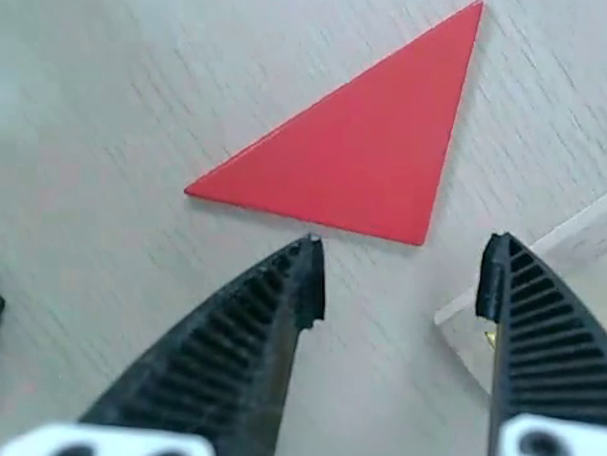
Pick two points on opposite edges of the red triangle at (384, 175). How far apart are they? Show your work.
True size ≈ 4.9 cm
Edge pixels: (331, 93), (425, 239)
Size in pixels = √((425 - 331)² + (239 - 93)²) = 174 px
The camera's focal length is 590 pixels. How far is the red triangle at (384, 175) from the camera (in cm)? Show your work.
Distance = focal length · true size / size in pixels = 590 · 4.9 / 174 = 16.6 cm
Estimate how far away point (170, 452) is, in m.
0.074
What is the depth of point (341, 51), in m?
0.163
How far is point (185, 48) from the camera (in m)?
0.163
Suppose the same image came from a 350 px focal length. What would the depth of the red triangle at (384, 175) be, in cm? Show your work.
Distance = focal length · true size / size in pixels = 350 · 4.9 / 174 = 9.9 cm
